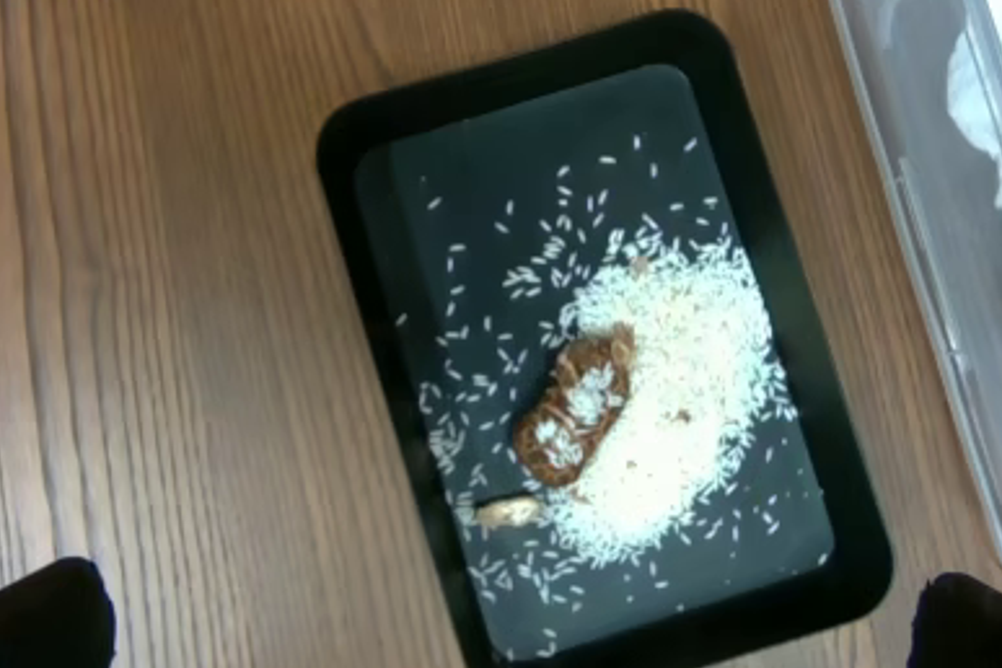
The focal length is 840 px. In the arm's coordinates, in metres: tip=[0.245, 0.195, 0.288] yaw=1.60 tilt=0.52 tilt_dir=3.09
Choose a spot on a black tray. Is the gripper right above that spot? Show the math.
Black tray: at (446, 148)
Going straight down, the gripper lands at: (484, 426)
Error right in the image ≈ -0.020 m
Error up in the image ≈ 0.130 m
Image right, in the arm's axes = (cos(yaw), sin(yaw)) = (cos(1.60), sin(1.60)) = (-0.029, 1.000)
Image up, in the arm's axes = (-sin(yaw), cos(yaw)) = (-1.000, -0.029)
Move = error right × image right + error up × image up = -0.020 × (-0.029, 1.000) + 0.130 × (-1.000, -0.029) = (-0.129, -0.024) m
Target = tip + move = (0.245, 0.195) + (-0.129, -0.024) = (0.116, 0.171) m
Distance to move = √((-0.129)² + (-0.024)²) = 0.131 m
Lined up (within 0.02 m)? 0.131 ≥ 0.02, so no
